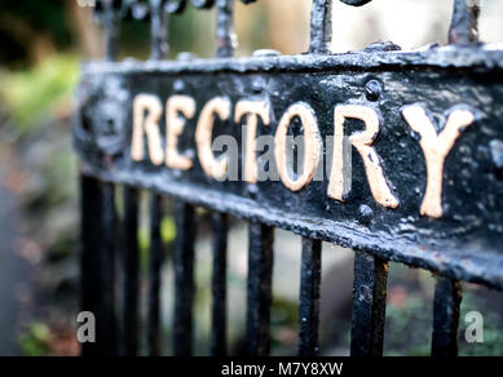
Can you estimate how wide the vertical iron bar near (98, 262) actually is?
35 mm
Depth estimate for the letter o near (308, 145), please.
589 mm
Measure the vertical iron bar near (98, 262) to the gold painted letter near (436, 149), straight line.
470 mm
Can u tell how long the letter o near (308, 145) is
69 mm
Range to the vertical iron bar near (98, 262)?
853 mm
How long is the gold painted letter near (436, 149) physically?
77 mm
